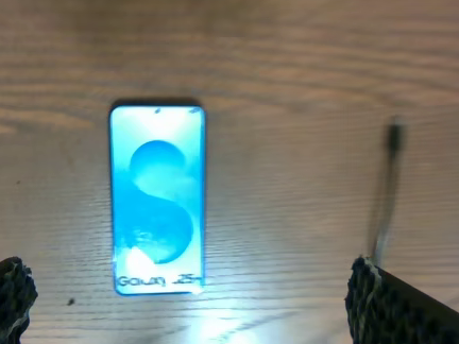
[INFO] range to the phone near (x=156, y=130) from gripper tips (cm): 18.6
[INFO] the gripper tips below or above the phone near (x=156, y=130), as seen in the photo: below
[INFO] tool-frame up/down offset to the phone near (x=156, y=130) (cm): down: 2.5
